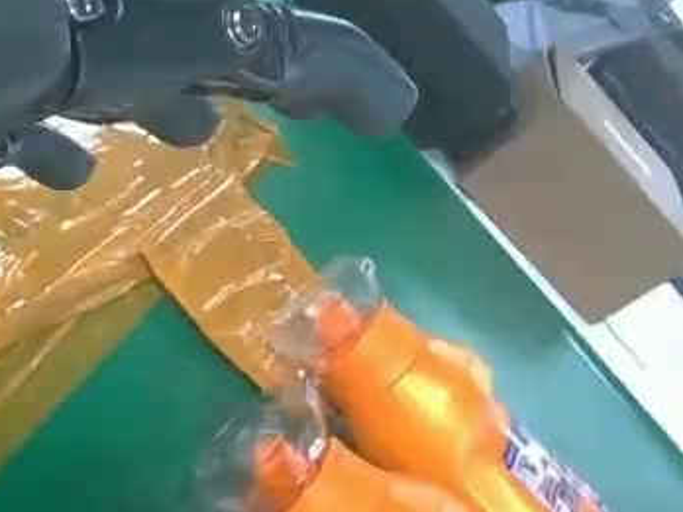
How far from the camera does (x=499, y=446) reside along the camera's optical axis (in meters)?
0.397

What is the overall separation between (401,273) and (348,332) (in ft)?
0.710

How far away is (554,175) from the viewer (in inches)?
31.57

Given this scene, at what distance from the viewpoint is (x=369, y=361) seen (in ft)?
1.266

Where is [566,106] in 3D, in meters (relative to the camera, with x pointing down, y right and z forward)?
(-0.128, 0.192, 0.782)

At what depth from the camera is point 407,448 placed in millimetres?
379

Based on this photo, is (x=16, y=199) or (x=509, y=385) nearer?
(x=16, y=199)

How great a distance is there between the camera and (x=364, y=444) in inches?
15.16

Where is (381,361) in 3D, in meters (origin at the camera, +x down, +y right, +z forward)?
(0.048, 0.018, 0.386)

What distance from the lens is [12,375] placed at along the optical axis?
0.962 feet

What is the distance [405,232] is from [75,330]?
0.362 m

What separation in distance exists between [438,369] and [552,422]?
288 mm

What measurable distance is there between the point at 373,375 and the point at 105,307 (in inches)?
4.89

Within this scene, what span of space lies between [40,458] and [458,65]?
58.4 cm

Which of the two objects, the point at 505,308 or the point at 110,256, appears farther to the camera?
the point at 505,308

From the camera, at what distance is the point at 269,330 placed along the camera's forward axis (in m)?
0.421

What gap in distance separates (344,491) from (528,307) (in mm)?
484

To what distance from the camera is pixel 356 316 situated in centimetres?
39.3

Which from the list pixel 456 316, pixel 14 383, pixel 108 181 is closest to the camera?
pixel 14 383

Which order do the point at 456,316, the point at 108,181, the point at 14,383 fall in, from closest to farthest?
the point at 14,383 < the point at 108,181 < the point at 456,316

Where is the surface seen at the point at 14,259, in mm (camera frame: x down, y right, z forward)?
(1, -130, 323)

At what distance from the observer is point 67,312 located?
33.2 cm

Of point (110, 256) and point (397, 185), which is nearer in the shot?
point (110, 256)
